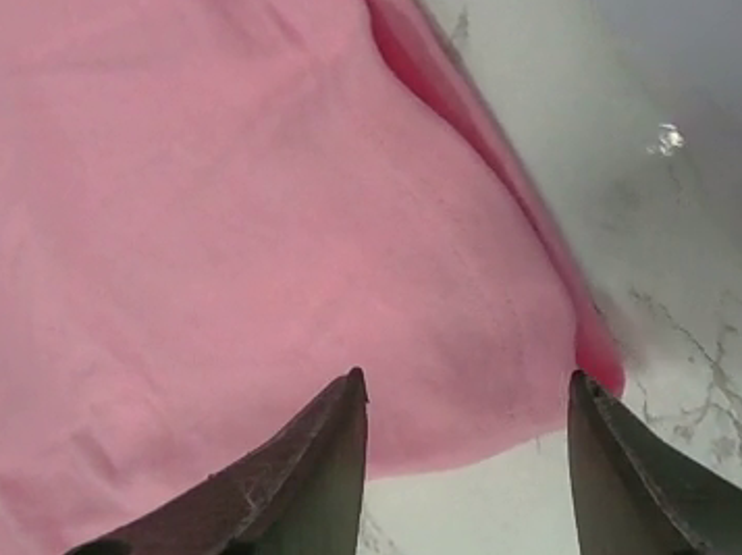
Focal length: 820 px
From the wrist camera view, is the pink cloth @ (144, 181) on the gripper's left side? Yep.
